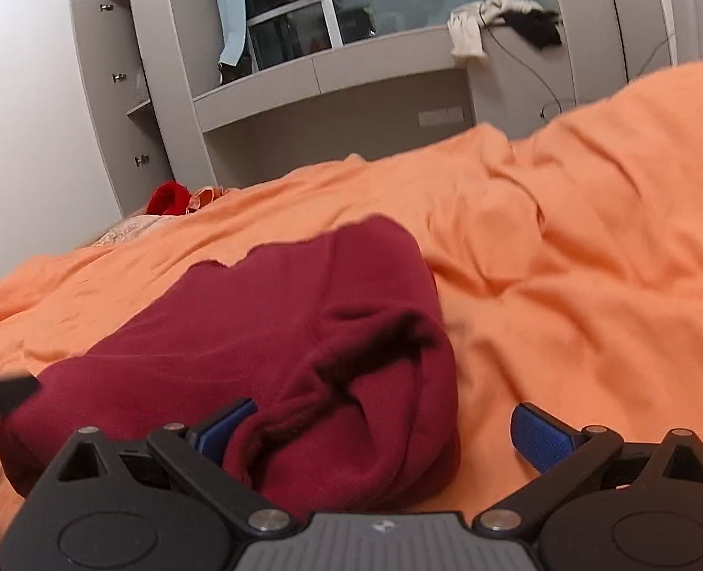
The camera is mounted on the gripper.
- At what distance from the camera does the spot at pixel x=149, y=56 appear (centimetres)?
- 173.4 centimetres
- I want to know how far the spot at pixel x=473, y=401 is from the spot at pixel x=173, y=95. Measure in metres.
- 2.244 metres
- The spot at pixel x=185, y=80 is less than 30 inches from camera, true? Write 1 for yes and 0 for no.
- 0
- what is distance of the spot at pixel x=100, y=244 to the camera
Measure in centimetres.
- 104.2 centimetres
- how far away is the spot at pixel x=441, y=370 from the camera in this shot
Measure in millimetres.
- 131 millimetres
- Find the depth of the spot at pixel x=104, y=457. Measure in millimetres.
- 67 millimetres
